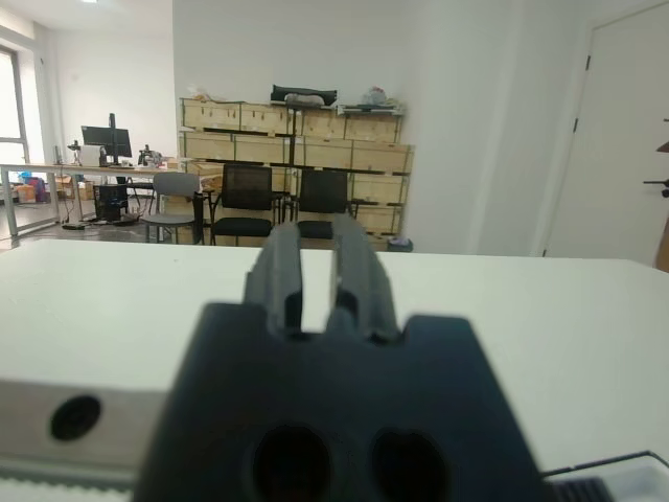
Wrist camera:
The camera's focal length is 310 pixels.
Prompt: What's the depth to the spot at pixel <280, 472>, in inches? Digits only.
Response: 1.7

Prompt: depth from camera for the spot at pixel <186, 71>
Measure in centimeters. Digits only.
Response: 278.4

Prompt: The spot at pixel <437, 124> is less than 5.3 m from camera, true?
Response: yes

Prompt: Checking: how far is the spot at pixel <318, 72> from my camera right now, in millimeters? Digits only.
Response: 2802

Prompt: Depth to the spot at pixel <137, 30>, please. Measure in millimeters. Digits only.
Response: 3770

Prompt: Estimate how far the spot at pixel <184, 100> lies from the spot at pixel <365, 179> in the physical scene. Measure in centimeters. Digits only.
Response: 177.7

